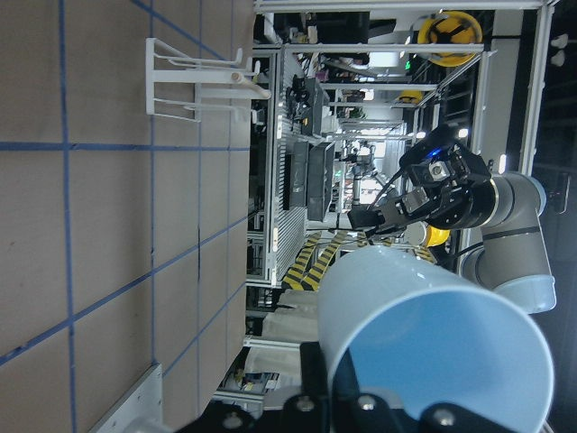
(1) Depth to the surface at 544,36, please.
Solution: 122.8 cm
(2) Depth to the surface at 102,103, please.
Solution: 63.2 cm
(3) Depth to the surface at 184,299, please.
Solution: 99.3 cm
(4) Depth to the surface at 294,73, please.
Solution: 221.1 cm
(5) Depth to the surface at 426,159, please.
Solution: 51.5 cm
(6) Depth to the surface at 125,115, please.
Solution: 69.7 cm
